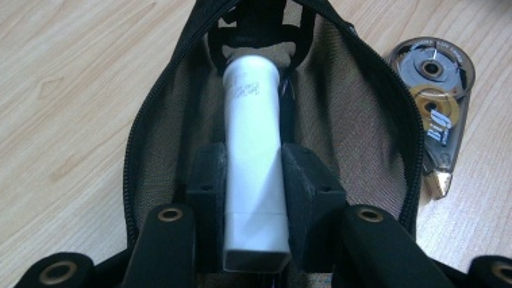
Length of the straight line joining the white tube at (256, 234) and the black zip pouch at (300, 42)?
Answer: Just about 125 mm.
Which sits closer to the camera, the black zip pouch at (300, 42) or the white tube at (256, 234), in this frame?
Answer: The white tube is in front.
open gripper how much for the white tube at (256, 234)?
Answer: About 18 mm.
